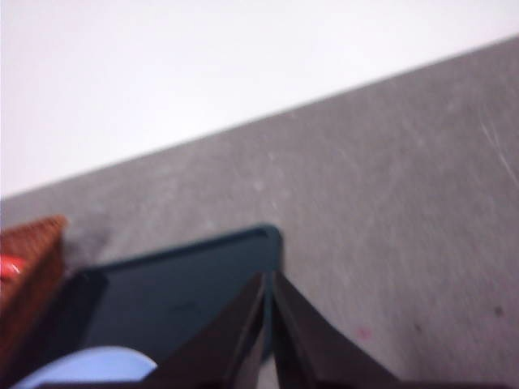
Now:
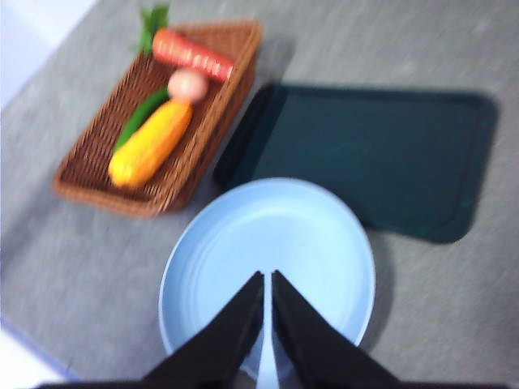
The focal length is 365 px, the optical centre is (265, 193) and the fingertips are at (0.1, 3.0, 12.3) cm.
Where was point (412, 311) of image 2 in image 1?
out of view
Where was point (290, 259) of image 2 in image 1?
out of view
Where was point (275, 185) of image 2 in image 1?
[85, 360]
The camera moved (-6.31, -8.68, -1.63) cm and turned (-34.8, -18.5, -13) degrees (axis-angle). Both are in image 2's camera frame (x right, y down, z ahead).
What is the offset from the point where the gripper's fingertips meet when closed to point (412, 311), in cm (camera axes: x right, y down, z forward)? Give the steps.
Same point in image 1: out of view, so can't triangulate
Depth: about 28.4 cm
Right of the camera = (x - centre x) * depth / focal length = (412 - 265) * 28.4 / 365 = 11.4 cm
Down from the camera = (y - centre y) * depth / focal length = (311 - 193) * 28.4 / 365 = 9.2 cm
From the fingertips = (right, down, depth) - fingertips = (11.4, 9.2, 28.4) - (0.1, 3.0, 12.3) = (11.3, 6.2, 16.1) cm
Is that point where the fingertips would close? no
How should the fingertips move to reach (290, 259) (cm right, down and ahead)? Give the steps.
Same point in image 1: out of view, so can't triangulate
Depth: about 34.3 cm
Right of the camera = (x - centre x) * depth / focal length = (290 - 265) * 34.3 / 365 = 2.3 cm
Down from the camera = (y - centre y) * depth / focal length = (259 - 193) * 34.3 / 365 = 6.2 cm
From the fingertips = (right, down, depth) - fingertips = (2.3, 6.2, 34.3) - (0.1, 3.0, 12.3) = (2.2, 3.2, 22.0) cm
Is that point where the fingertips would close? no
